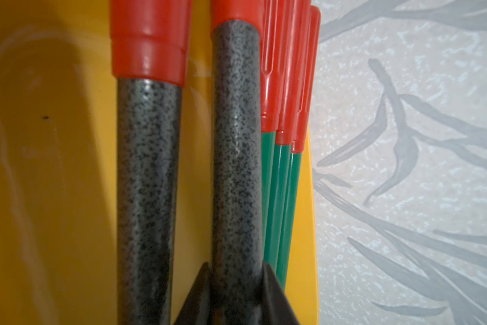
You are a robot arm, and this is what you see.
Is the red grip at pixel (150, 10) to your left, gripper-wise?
yes
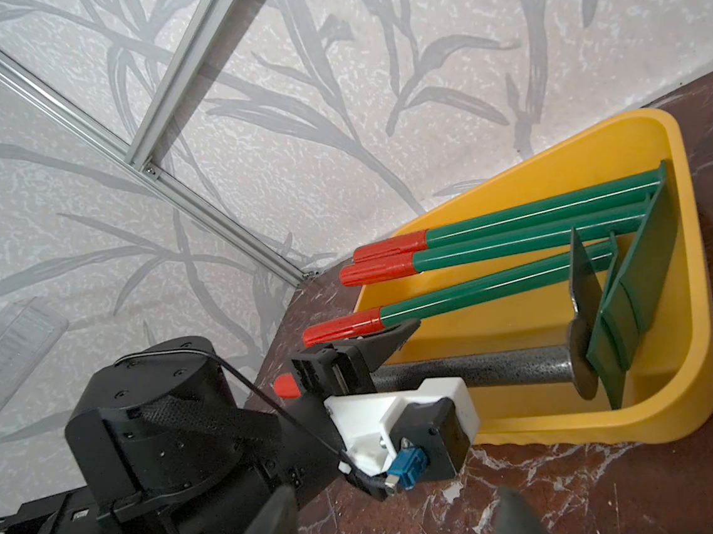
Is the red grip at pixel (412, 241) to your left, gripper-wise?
no
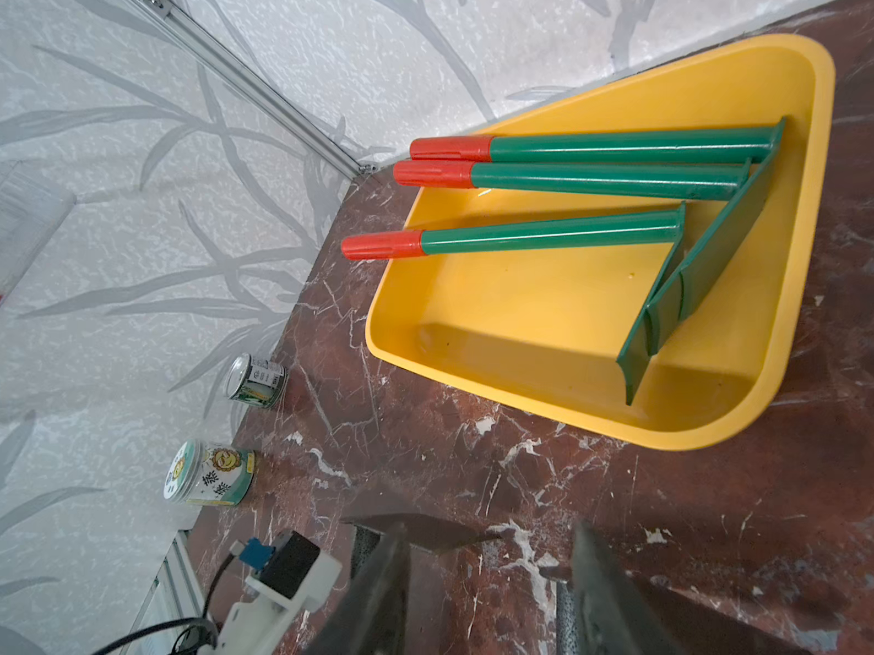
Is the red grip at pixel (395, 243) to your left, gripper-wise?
yes
